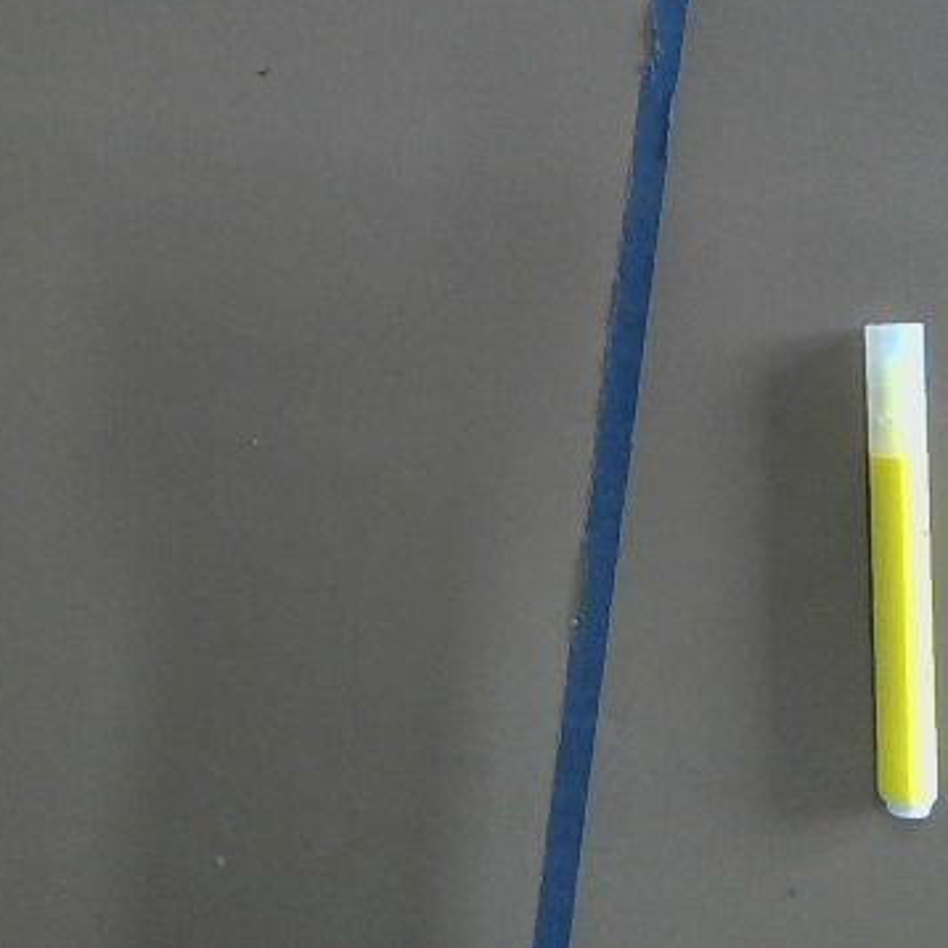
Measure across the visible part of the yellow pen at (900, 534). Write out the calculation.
Actual size ≈ 13.4 cm
Endpoints: (894, 323), (908, 816)
Apparent size = √((908 − 894)² + (816 − 323)²) = 493 px
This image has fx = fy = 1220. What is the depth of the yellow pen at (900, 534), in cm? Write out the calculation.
Depth = focal length × actual size ÷ apparent size = 1220 × 13.4 ÷ 493 = 33.2 cm
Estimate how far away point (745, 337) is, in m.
0.342
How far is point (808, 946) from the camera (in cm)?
34.2
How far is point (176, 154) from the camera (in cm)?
34.4
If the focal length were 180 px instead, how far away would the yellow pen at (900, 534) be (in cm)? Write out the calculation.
Depth = focal length × actual size ÷ apparent size = 180 × 13.4 ÷ 493 = 4.9 cm
